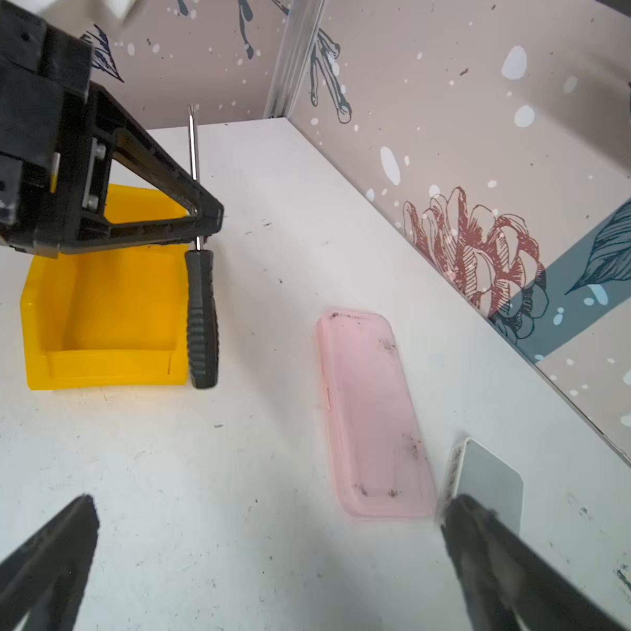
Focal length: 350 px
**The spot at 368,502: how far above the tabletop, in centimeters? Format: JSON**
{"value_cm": 3.0}

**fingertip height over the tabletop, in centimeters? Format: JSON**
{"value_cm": 21.8}

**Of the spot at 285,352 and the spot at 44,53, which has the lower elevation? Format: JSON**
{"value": "spot at 285,352"}

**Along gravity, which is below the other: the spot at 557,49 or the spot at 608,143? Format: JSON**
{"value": "spot at 608,143"}

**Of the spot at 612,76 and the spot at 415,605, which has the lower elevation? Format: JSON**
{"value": "spot at 415,605"}

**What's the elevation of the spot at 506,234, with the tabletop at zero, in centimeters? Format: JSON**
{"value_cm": 8.3}

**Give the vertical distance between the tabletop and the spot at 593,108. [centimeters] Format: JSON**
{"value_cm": 24.0}

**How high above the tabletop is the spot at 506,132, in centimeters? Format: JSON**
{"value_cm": 17.6}

